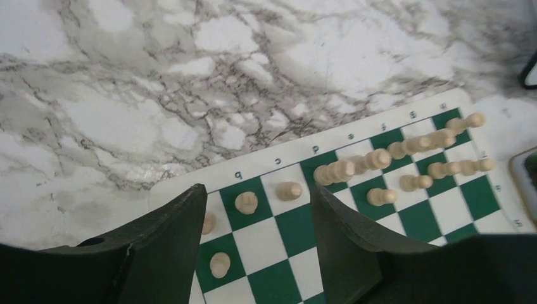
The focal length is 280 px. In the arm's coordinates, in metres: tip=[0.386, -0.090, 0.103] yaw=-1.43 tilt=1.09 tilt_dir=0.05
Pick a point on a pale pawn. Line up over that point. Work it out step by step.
Pale pawn: pixel (413, 183)
Spot straight below the gripper: (245, 197)
Error right in the image ~ 0.150 m
Error up in the image ~ 0.013 m
Image right, in the arm's axes = (cos(yaw), sin(yaw)) = (cos(-1.43), sin(-1.43)) = (0.140, -0.990)
Image up, in the arm's axes = (-sin(yaw), cos(yaw)) = (0.990, 0.140)
Move = error right * image right + error up * image up = 0.150 * (0.140, -0.990) + 0.013 * (0.990, 0.140) = (0.034, -0.147) m
Target = tip + move = (0.386, -0.090) + (0.034, -0.147) = (0.420, -0.237) m
Length of the move = sqrt(0.034**2 + (-0.147)**2) = 0.151 m
Already lined up (within 0.02 m)? 0.151 >= 0.02, so no
